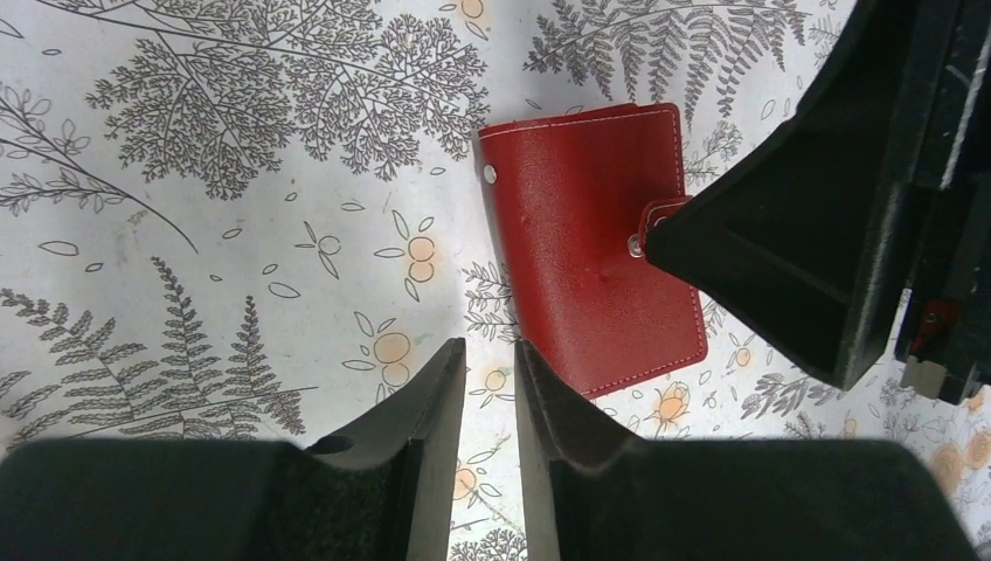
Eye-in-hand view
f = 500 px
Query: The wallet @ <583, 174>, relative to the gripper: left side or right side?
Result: Right.
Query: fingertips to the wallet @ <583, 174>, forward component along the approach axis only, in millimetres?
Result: About 66 mm.
